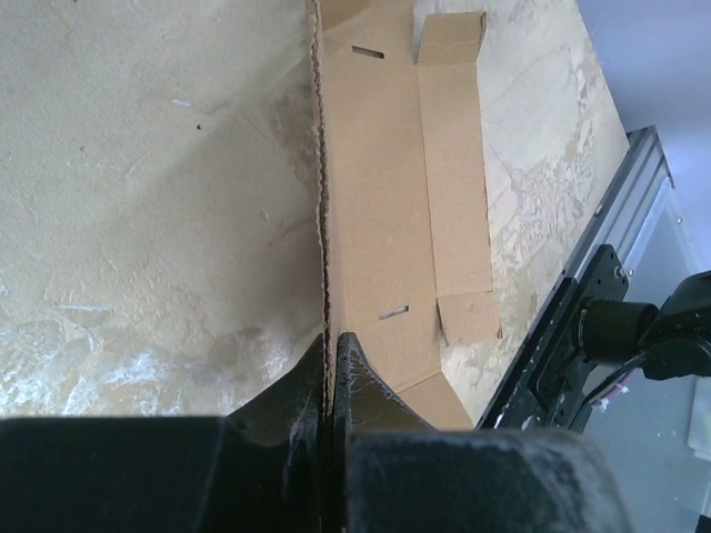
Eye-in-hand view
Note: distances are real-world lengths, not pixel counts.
distance from the point at [621, 19] to the point at [686, 430] is roughly 22.2 inches
The point at [662, 90] has a depth from the camera of 20.3 inches.
The real-world distance between the point at [624, 325] and the point at [688, 483] is approximately 16.6 inches.
The camera's distance to the point at [624, 325] comes out to 15.7 inches.
